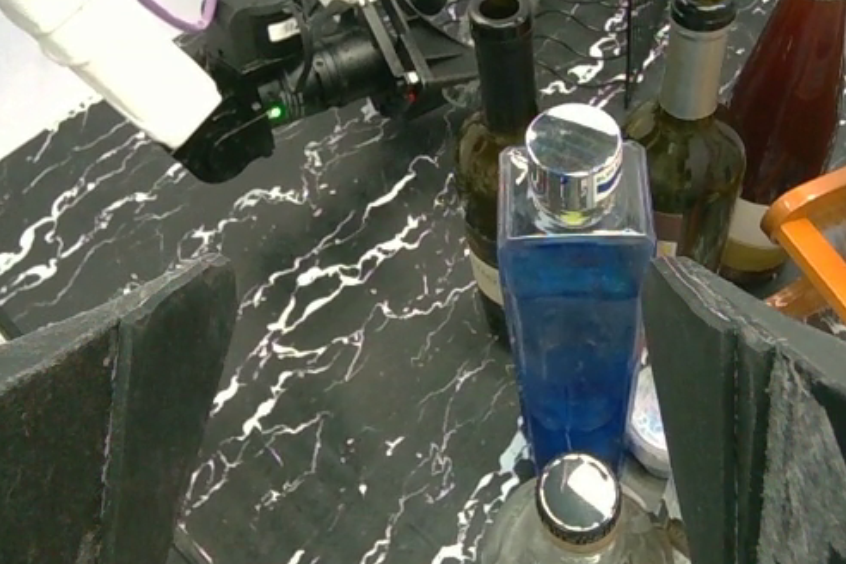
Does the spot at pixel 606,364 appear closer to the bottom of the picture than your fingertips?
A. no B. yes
B
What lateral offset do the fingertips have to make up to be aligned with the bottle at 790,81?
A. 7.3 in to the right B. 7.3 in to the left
A
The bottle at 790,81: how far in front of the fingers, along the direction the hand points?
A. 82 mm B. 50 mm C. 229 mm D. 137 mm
C
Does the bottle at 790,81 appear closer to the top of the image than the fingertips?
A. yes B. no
A
